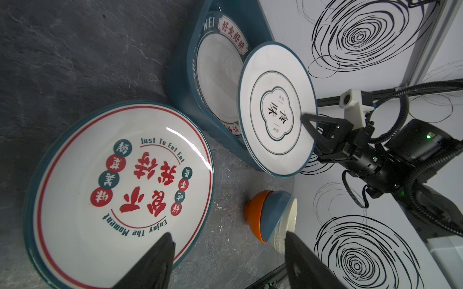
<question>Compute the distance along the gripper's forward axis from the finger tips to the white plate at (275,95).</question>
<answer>0.211 metres.</answer>
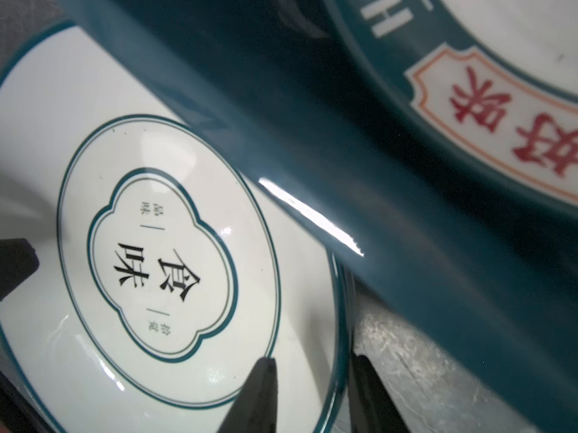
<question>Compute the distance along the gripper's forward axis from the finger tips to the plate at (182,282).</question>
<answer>0.039 metres.</answer>
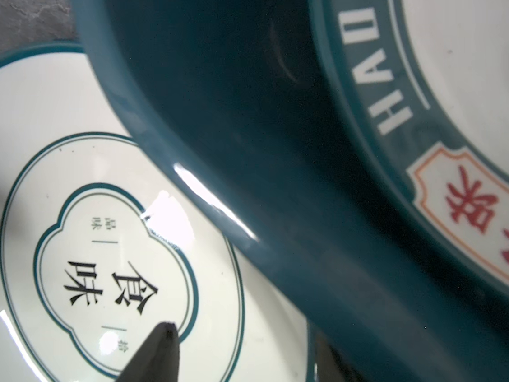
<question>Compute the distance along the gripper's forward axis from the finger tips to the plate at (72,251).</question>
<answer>0.053 metres.</answer>
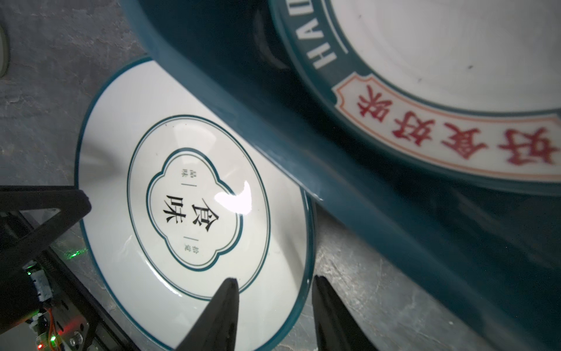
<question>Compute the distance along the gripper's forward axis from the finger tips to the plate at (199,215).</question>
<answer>0.056 metres.</answer>
